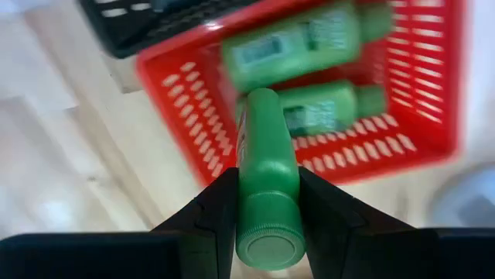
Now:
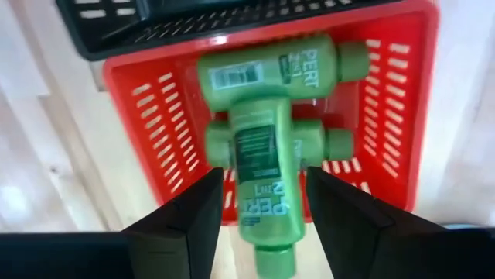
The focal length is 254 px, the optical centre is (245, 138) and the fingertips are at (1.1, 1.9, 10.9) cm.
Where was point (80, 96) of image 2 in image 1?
[106, 100]
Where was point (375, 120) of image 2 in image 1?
[407, 71]
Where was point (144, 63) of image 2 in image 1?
[168, 54]
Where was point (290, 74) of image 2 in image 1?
[314, 40]
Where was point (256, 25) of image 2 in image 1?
out of view
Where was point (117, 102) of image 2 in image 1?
[152, 95]
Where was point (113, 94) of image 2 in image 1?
[147, 87]
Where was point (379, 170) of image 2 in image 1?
[416, 120]
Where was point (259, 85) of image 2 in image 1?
[284, 56]
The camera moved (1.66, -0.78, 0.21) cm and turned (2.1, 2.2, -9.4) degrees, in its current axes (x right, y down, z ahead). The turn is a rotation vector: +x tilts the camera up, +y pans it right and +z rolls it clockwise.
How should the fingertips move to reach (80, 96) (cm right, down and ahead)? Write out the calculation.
Same point in image 1: (106, 100)
Lens distortion: small
Without the rotation = (106, 100) rotated by (-2.1, -2.2, 9.4) degrees = (102, 85)
Shift in x = 102 - 80 = 22 px
Pixels from centre = 102 - 245 = -143 px
Depth = (focal length · move right - pixels from centre · move ahead) / shift = (254 · 1.66 - (-143) · 0.21) / 22 = (421.64 - (-30.03)) / 22 = 451.67 / 22 = 20.5 cm
Right of the camera = (x - centre x) · depth / focal length = (80 - 245) · 20.5 / 254 = -13.3 cm
Down from the camera = (y - centre y) · depth / focal length = (96 - 138) · 20.5 / 254 = -3.4 cm
Offset = (right, down, depth) - fingertips = (-13.3, -3.4, 20.5) - (1.1, 1.9, 10.9) = (-14.4, -5.3, 9.6) cm
Between the fingers? no
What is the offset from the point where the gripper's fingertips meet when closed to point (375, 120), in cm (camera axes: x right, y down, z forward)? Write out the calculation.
Same point in image 1: (407, 71)
Lens distortion: small, but the parallax is too slight for a reliable depth
Depth by eye ≈ 15.7 cm
Right of the camera = (x - centre x) · depth / focal length = (375 - 245) · 15.7 / 254 = 8.0 cm
Down from the camera = (y - centre y) · depth / focal length = (120 - 138) · 15.7 / 254 = -1.1 cm
Offset = (right, down, depth) - fingertips = (8.0, -1.1, 15.7) - (1.1, 1.9, 10.9) = (6.9, -3.0, 4.8) cm
Between the fingers? no
